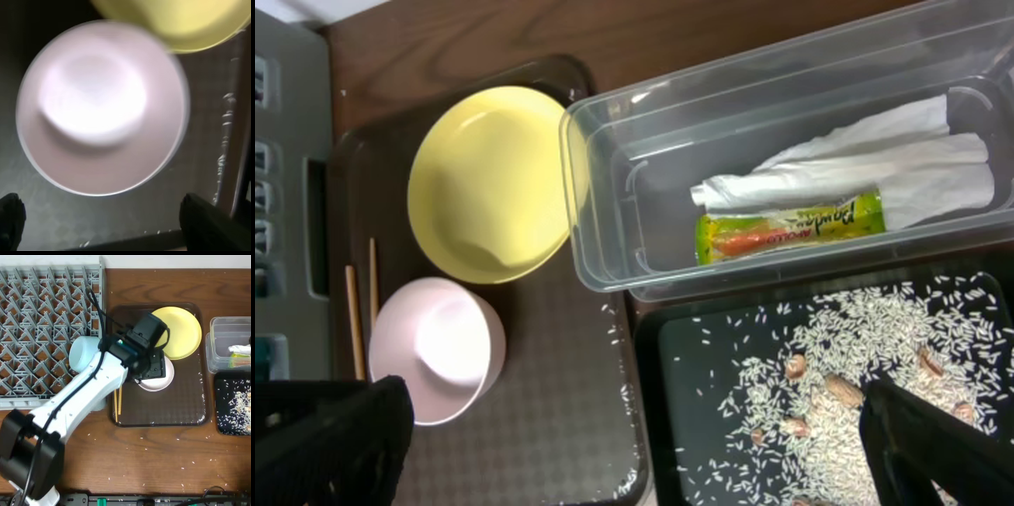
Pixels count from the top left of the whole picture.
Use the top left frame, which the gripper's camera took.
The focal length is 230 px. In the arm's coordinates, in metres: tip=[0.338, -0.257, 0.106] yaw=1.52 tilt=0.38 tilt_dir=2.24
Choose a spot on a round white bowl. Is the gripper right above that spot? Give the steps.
Round white bowl: pixel (100, 104)
Where the gripper would land: (63, 143)
Gap right in the image ~ 0.034 m
Gap up in the image ~ 0.030 m
Image right, in the arm's axes = (cos(yaw), sin(yaw)) = (cos(1.52), sin(1.52)) = (0.051, 0.999)
Image up, in the arm's axes = (-sin(yaw), cos(yaw)) = (-0.999, 0.051)
Move = gap right * image right + gap up * image up = 0.034 * (0.051, 0.999) + 0.030 * (-0.999, 0.051) = (-0.028, 0.035) m
New position = tip + move = (0.338, -0.257) + (-0.028, 0.035) = (0.310, -0.222) m
Distance to move = sqrt((-0.028)**2 + 0.035**2) = 0.045 m
Lined up (within 0.02 m)? 0.045 >= 0.02, so no
